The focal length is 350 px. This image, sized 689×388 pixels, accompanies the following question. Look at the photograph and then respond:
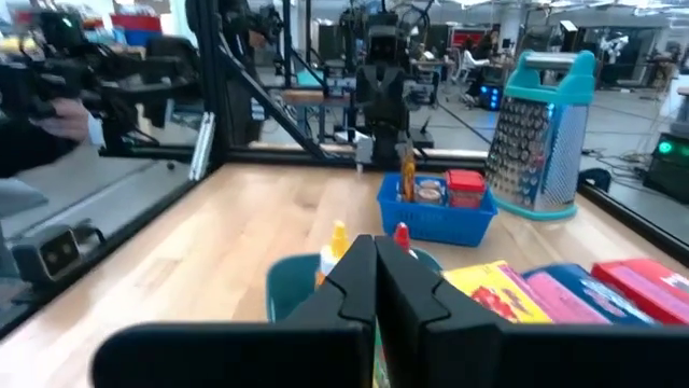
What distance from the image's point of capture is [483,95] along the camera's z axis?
5199mm

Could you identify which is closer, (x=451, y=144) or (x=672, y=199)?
(x=672, y=199)

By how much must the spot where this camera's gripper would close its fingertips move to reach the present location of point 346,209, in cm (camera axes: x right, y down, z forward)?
(-0.5, 0.8, 45.5)

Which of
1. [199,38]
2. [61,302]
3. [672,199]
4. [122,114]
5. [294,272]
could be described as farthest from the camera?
[672,199]

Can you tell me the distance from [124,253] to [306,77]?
6.342ft

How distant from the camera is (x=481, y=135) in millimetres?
4189

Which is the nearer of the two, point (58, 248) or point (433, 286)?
point (433, 286)

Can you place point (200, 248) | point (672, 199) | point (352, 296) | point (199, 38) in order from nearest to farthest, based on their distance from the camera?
point (352, 296), point (200, 248), point (199, 38), point (672, 199)

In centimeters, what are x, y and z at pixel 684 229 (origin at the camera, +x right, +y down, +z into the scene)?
(232.5, 24.6, 236.7)

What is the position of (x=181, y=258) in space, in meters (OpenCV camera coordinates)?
(-0.197, 0.080, 0.427)

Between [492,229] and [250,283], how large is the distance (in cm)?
35.2

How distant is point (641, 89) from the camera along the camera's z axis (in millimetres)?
4508

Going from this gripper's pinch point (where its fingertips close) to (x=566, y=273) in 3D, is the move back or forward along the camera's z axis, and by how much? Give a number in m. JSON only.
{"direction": "forward", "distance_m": 0.081}

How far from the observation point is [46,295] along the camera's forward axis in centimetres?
35.2

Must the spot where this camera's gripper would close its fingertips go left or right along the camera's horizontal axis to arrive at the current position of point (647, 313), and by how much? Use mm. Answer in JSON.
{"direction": "right", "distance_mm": 146}

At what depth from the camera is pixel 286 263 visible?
1.052ft

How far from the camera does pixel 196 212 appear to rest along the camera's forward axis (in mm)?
545

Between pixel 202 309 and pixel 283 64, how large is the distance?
2157 mm

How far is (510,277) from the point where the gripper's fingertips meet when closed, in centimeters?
11.5

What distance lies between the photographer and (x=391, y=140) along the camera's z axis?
0.727m

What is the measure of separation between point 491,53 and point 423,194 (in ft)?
17.852

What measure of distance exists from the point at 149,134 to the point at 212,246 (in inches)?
20.31

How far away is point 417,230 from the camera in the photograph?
1.532ft

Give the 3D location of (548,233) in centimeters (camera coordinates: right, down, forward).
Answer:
(29.9, 5.9, 50.6)

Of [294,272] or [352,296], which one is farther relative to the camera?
[294,272]

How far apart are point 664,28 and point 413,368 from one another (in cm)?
611.1

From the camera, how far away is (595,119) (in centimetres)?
460.0
